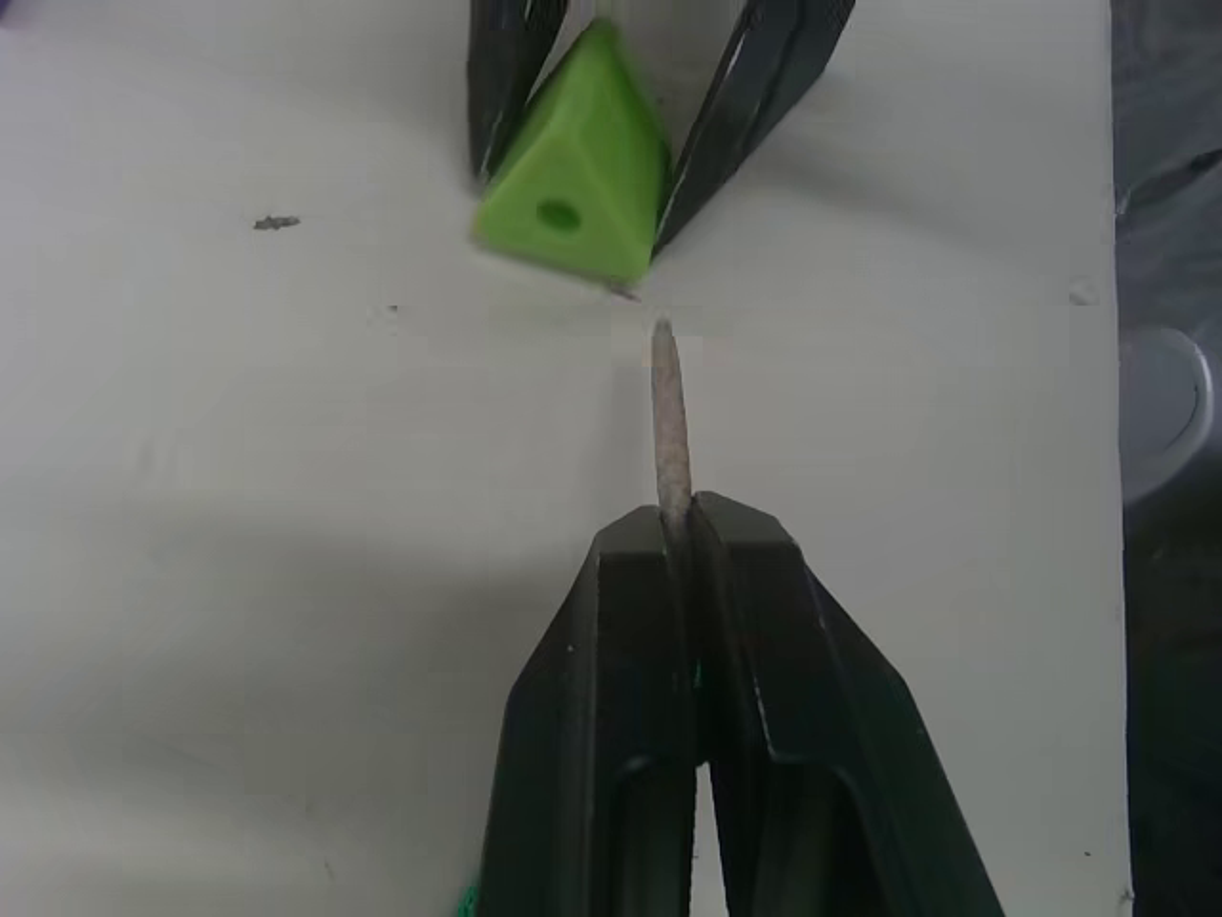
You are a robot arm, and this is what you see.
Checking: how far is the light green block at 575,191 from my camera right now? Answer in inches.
Roughly 4.8 inches

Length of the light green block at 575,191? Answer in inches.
Roughly 1.6 inches

